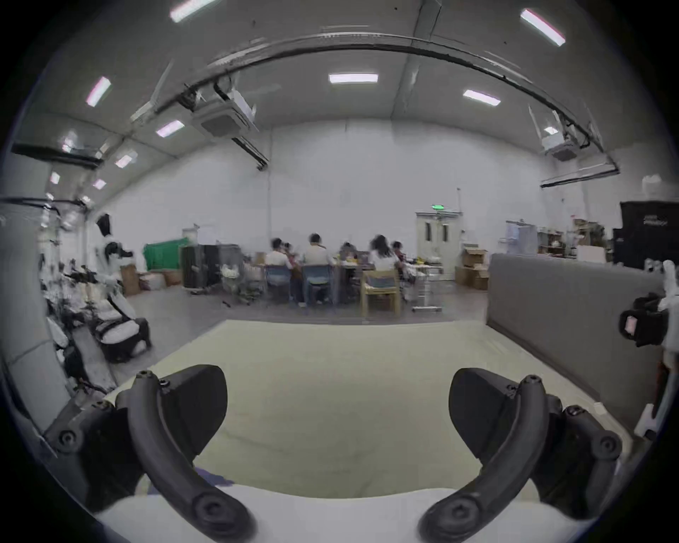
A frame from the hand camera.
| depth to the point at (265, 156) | 581 cm |
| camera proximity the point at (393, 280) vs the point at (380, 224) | the point at (393, 280) |
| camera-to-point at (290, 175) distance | 587 cm |
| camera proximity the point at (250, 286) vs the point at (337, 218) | the point at (250, 286) |
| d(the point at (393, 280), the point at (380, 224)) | 328 cm |
